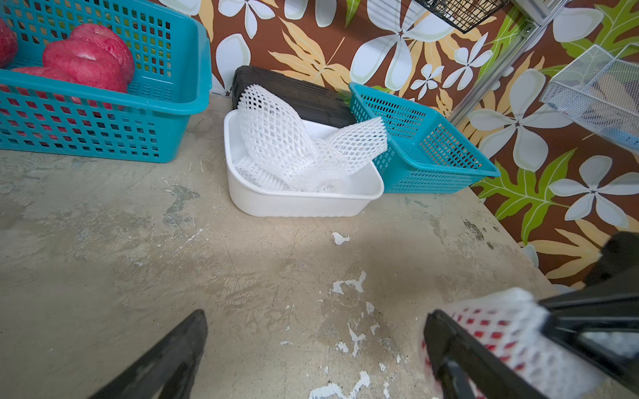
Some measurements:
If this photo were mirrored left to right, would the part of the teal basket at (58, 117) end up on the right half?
Yes.
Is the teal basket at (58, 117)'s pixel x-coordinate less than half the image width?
Yes.
